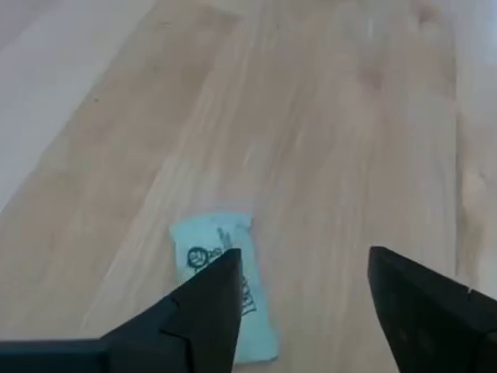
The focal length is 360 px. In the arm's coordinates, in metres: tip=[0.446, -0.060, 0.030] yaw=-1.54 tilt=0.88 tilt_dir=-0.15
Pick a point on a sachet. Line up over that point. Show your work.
Sachet: pixel (258, 323)
Where the gripper would land: (281, 283)
Offset right in the image ≈ -0.008 m
Offset up in the image ≈ -0.015 m
Image right, in the arm's axes = (cos(yaw), sin(yaw)) = (cos(-1.54), sin(-1.54)) = (0.031, -1.000)
Image up, in the arm's axes = (-sin(yaw), cos(yaw)) = (1.000, 0.031)
Move = offset right × image right + offset up × image up = -0.008 × (0.031, -1.000) + (-0.015) × (1.000, 0.031) = (-0.015, 0.008) m
Target = tip + move = (0.446, -0.060) + (-0.015, 0.008) = (0.431, -0.052) m
Length of the move = √((-0.015)² + 0.008²) = 0.017 m
Lined up before the move (within 0.02 m)? 0.017 < 0.02, so yes
